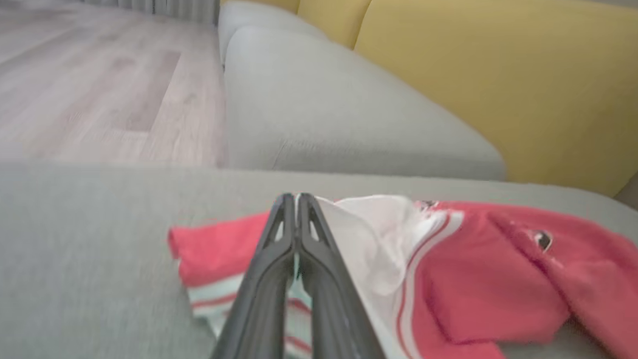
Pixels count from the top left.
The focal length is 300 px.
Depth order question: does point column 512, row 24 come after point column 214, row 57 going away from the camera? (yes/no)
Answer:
no
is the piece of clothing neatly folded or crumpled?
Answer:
it's lying crumpled on the grey seat.
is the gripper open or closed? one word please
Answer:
closed
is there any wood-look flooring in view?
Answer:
yes, at the upper left
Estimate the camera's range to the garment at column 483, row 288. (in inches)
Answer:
Approximately 6.9 inches.
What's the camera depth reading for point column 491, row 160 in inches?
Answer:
Roughly 25.9 inches from the viewpoint.
